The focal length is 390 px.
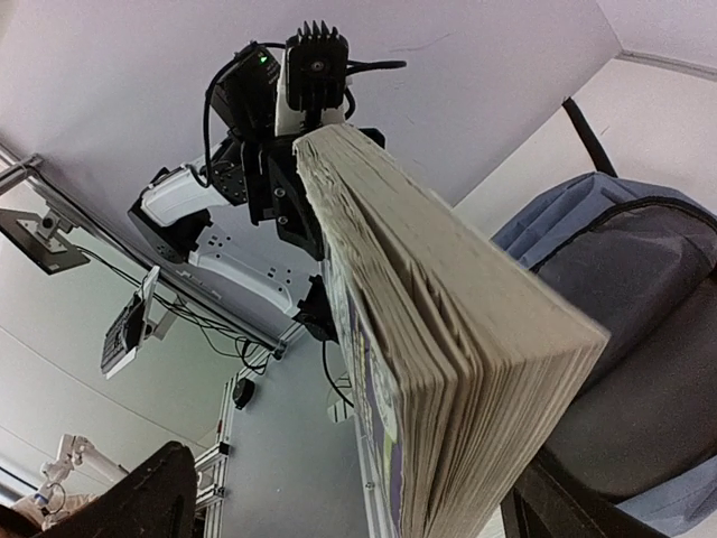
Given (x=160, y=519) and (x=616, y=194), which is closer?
(x=160, y=519)

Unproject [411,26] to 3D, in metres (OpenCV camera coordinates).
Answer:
(0.106, -0.422, 0.575)

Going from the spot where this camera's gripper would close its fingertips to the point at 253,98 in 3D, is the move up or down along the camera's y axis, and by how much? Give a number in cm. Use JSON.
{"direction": "up", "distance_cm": 18.8}

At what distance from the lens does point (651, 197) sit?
1.066 feet

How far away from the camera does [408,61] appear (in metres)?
0.609

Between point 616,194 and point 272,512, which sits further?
point 272,512

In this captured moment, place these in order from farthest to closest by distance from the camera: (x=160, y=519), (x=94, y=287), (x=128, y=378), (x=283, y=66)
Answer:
(x=128, y=378)
(x=94, y=287)
(x=283, y=66)
(x=160, y=519)

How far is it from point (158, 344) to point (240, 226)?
3.334 feet

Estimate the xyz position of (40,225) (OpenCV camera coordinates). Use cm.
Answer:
(-67.8, -9.6, 65.5)

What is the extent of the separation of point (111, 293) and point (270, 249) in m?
0.956

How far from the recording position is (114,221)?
71.2 centimetres

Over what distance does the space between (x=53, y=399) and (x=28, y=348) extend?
367mm

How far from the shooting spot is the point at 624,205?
351mm

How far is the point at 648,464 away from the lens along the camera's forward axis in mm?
229

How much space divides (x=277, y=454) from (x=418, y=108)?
27.84 inches

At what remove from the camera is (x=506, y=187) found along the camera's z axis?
0.645m

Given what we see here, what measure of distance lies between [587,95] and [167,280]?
0.956 meters

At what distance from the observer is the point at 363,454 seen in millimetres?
519

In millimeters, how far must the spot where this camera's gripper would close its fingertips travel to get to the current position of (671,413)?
320

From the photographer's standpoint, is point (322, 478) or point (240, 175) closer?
point (240, 175)

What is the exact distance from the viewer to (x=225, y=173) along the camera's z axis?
1.185 ft

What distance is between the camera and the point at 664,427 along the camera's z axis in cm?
23.6

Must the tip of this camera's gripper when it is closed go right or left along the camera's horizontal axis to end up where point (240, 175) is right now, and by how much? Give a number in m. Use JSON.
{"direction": "left", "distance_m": 0.109}

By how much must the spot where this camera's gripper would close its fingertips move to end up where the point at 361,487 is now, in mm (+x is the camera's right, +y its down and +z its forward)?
(13, 256, 394)

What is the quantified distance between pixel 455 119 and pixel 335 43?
0.543m

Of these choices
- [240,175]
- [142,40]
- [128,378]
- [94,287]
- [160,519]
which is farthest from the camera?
[128,378]

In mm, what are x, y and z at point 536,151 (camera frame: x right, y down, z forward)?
(342, -217, 634)
